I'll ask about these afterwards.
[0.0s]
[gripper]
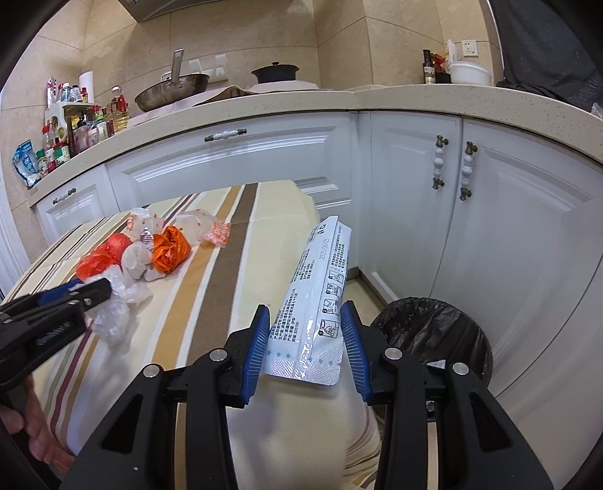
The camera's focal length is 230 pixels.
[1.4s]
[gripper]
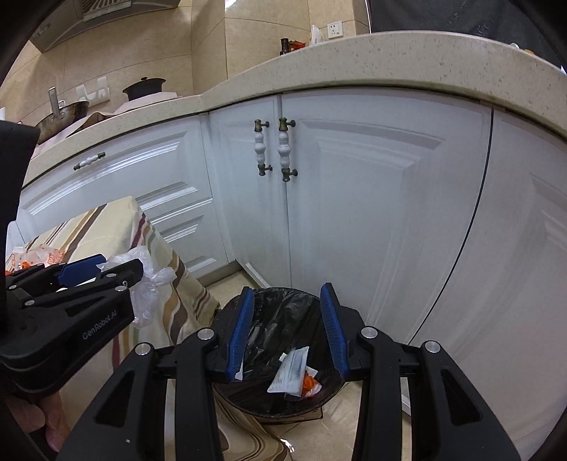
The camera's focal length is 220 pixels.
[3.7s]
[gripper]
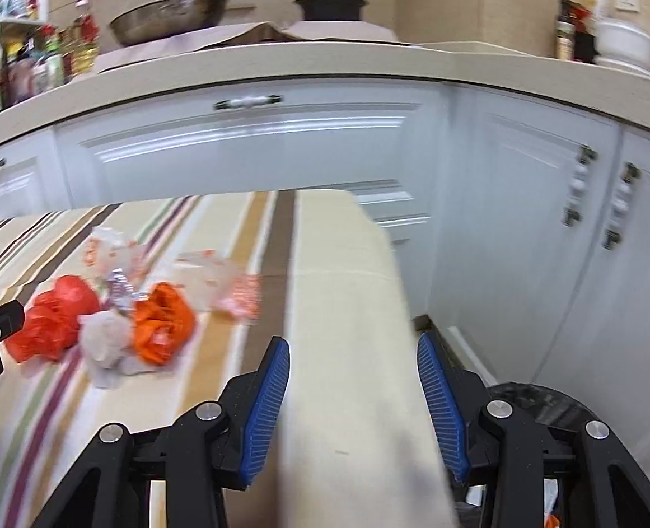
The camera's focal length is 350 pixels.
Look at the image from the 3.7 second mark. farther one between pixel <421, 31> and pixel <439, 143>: pixel <421, 31>
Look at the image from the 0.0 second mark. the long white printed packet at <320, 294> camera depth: 0.137 metres
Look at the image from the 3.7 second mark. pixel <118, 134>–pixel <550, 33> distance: 1.076 metres
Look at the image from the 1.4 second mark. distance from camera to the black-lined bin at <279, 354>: 0.415 metres
